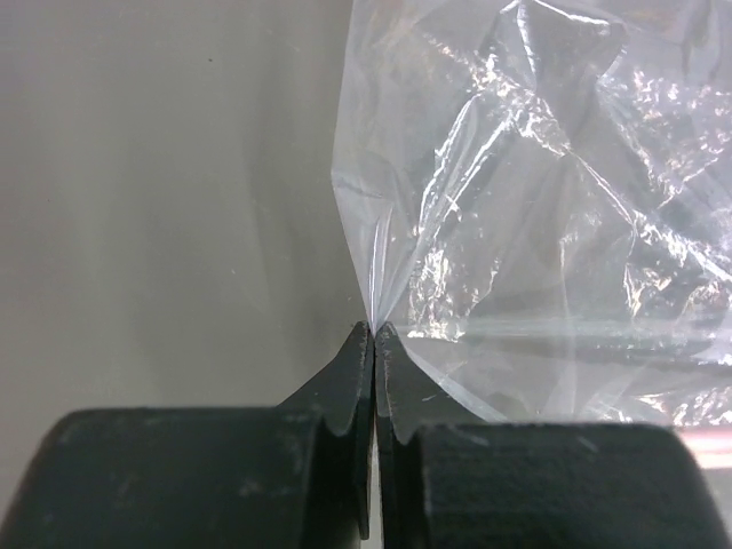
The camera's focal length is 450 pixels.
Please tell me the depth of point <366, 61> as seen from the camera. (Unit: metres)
~0.176 m.
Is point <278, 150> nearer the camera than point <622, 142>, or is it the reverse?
Point <278, 150>.
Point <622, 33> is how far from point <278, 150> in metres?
~0.163 m.
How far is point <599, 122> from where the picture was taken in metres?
~0.198 m.
